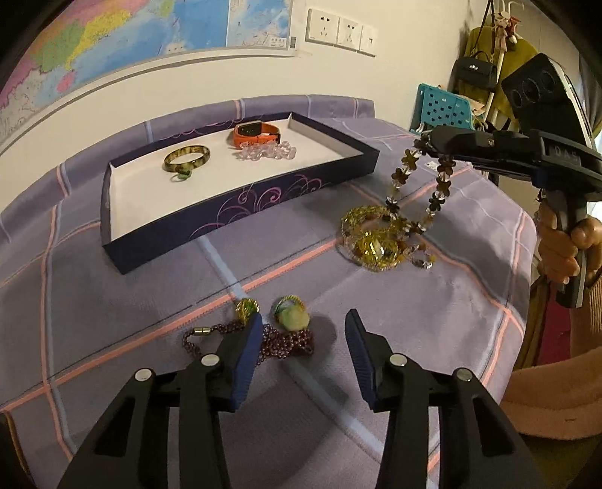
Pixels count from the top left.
* **closest to lens, point (109, 190) or point (227, 343):** point (227, 343)
* **which nearer point (374, 418) vs point (227, 374):** point (227, 374)
* **distance camera to point (431, 82):** 65cm
* **point (296, 93) camera range:** 41cm
* **estimated depth of point (394, 286):** 16cm
